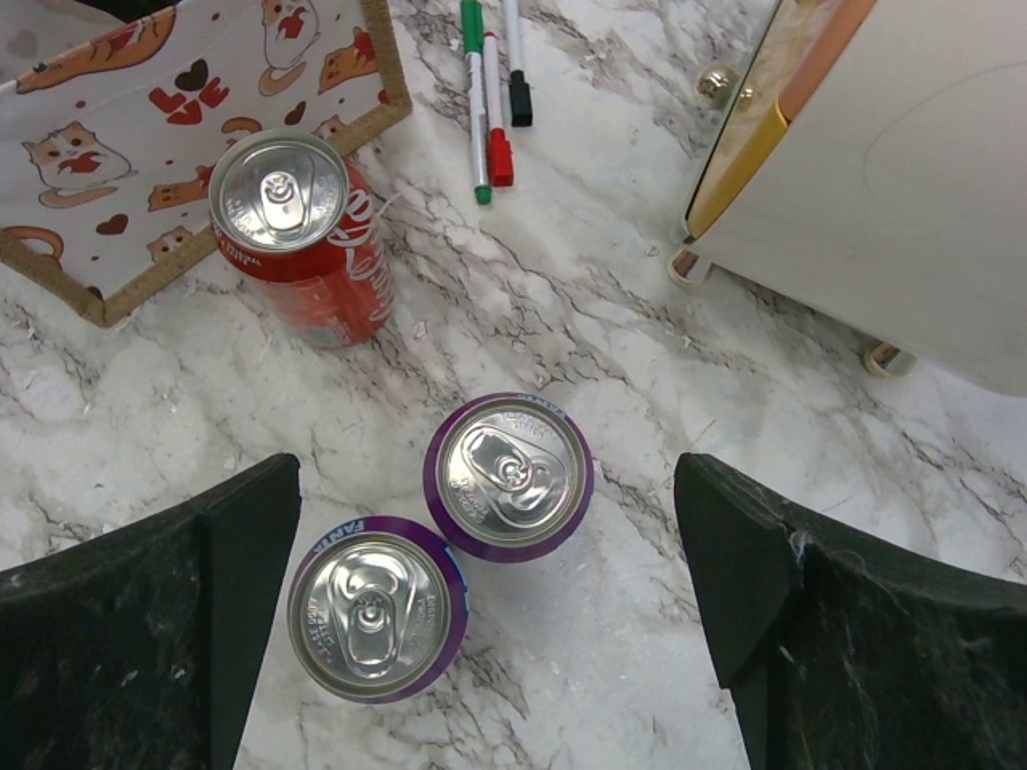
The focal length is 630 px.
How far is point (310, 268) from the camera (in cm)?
25.0
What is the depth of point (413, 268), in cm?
36.3
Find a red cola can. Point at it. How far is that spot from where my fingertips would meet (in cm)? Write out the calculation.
Where the fingertips would meet: pixel (487, 465), depth ≈ 14.9 cm
Red cola can: pixel (291, 207), depth ≈ 24.4 cm
Ahead = object depth - fingertip depth = 24.4 - 14.9 = 9.5 cm
Right of the fingertips ≈ -8.1 cm
Down from the fingertips ≈ -8.8 cm
Distance = √(ahead² + right² + down²) = √(9.5² + (-8.1)² + (-8.8)²) = 15.3 cm
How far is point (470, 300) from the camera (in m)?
0.36
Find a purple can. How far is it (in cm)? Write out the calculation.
Location: (507, 464)
Edge pixels: (508, 393), (508, 562)
Apparent size = 562 - 393 = 169 px
True size ≈ 6.1 cm
Depth = focal length · true size / apparent size = 630 · 6.1 / 169 = 22.7 cm
